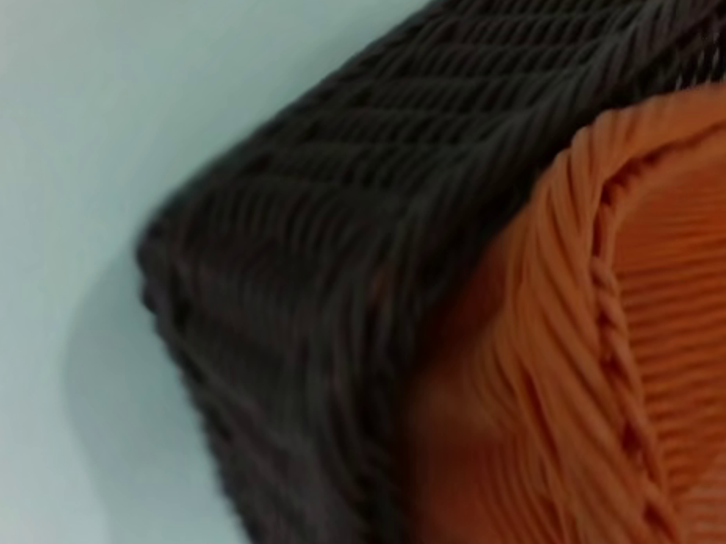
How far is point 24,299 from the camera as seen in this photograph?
0.225 meters

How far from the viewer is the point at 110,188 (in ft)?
0.765

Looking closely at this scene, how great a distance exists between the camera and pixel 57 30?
21.1cm

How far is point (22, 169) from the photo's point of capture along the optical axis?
215 millimetres

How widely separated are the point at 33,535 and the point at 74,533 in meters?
0.012

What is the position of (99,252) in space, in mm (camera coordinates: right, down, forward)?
(-65, -5, 236)

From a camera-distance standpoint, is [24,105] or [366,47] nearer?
[24,105]

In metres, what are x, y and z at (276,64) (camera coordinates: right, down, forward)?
(-0.024, -0.057, 0.260)

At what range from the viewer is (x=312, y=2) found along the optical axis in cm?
26.3

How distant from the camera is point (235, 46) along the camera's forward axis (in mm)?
248

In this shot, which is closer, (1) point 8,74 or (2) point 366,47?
(1) point 8,74

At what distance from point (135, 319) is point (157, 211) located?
0.096 ft

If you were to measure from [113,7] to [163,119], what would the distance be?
31mm

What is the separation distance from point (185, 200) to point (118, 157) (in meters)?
0.020

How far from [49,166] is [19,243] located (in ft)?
0.062

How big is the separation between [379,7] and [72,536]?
6.81 inches

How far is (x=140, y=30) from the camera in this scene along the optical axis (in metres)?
0.226

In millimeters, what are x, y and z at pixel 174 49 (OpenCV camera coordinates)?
(-46, -55, 235)

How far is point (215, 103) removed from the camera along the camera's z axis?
249 mm

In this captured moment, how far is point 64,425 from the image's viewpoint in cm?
24.5
